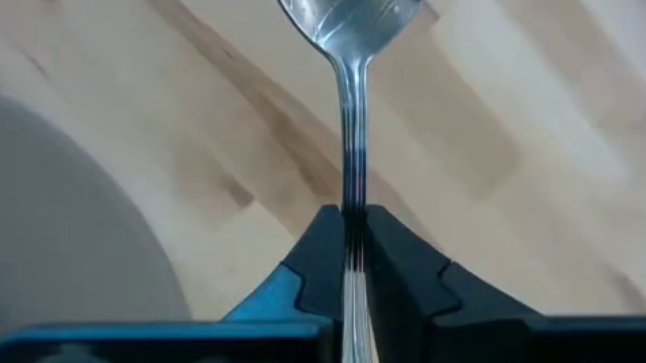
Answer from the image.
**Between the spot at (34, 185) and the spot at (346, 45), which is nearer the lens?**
The spot at (346, 45).

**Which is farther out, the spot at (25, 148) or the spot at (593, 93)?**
The spot at (593, 93).

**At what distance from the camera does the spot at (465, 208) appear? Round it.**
Around 26 cm.

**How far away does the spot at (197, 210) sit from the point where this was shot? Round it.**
Around 24 cm.

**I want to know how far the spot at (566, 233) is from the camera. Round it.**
Around 27 cm.

